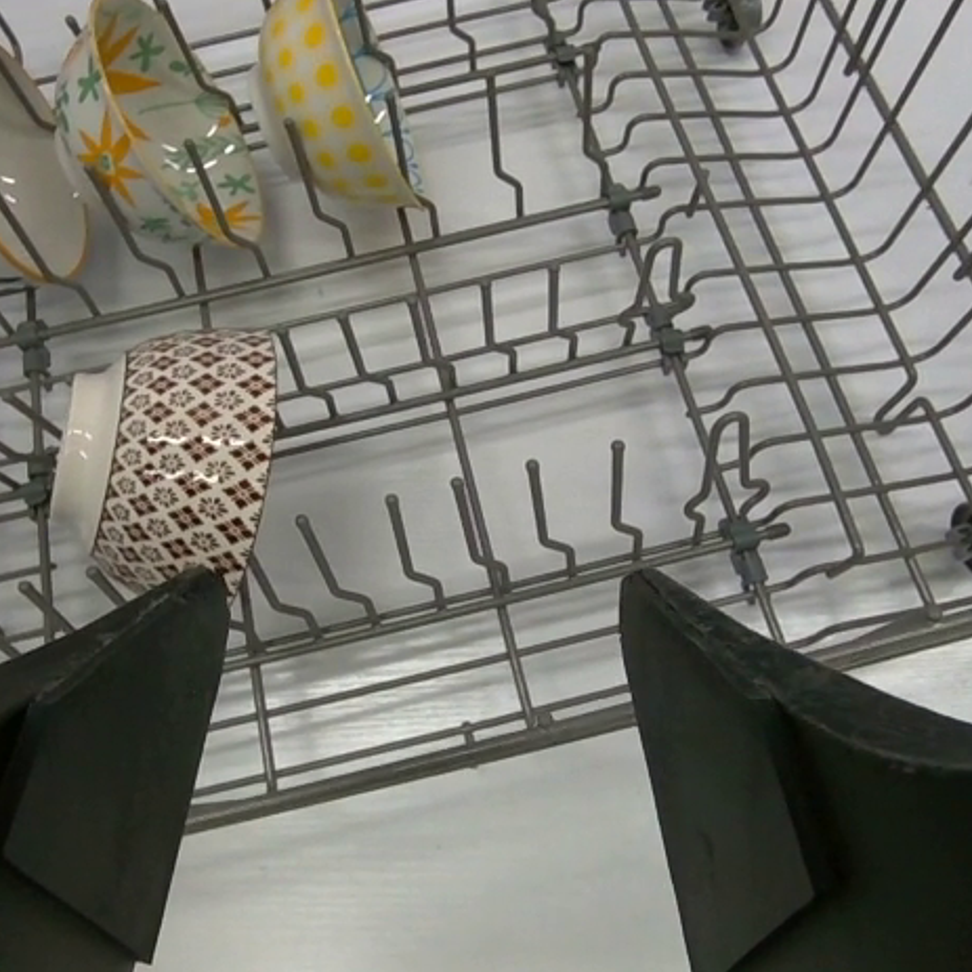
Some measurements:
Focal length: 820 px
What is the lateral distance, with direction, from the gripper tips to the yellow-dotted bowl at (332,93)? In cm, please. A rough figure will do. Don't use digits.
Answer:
left four centimetres
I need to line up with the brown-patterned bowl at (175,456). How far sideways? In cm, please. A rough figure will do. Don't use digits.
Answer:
left eight centimetres
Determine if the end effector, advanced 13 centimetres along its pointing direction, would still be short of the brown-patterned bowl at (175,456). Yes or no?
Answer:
no
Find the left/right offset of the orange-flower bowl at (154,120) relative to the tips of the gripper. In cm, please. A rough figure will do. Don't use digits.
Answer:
left fifteen centimetres
